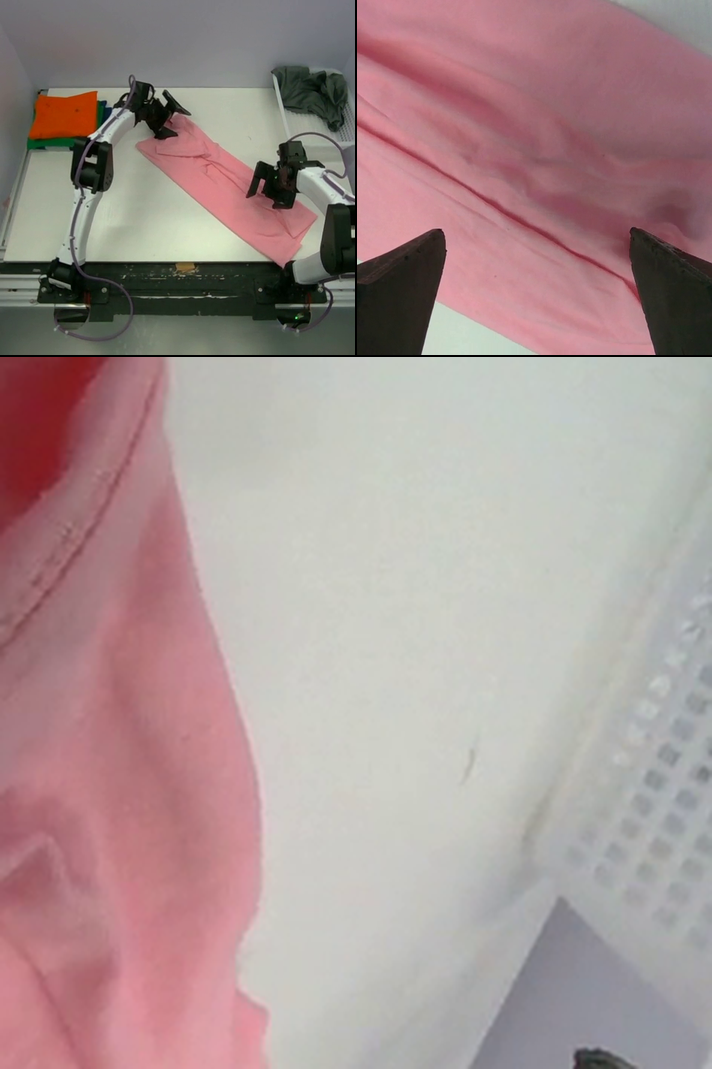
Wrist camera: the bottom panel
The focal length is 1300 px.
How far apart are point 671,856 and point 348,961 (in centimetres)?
17.6

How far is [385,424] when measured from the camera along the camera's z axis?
0.211 metres

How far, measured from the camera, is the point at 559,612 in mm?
377

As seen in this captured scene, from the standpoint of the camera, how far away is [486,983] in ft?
1.980

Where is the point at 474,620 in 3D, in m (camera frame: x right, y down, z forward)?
(0.026, -0.020, 0.305)

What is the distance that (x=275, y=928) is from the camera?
0.284m

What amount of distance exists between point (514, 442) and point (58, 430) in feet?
0.528

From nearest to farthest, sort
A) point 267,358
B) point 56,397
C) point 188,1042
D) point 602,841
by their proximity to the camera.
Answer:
point 56,397 → point 267,358 → point 188,1042 → point 602,841

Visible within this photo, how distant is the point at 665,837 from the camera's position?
1.590 feet

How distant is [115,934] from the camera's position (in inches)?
6.46

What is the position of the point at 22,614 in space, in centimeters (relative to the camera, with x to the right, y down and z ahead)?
(-3.1, -0.9, 11.9)

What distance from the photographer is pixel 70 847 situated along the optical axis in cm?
15.1

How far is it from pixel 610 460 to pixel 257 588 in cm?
17.1

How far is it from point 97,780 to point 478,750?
22.5cm

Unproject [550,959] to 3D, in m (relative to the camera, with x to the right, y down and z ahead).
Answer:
(0.110, 0.143, 0.751)

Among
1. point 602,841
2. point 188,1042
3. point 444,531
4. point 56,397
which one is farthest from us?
point 602,841

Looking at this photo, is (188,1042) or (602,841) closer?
(188,1042)

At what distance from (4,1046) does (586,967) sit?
617 mm

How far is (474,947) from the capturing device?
20.46 inches

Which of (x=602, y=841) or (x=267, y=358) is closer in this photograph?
(x=267, y=358)

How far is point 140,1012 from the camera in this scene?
7.08 inches
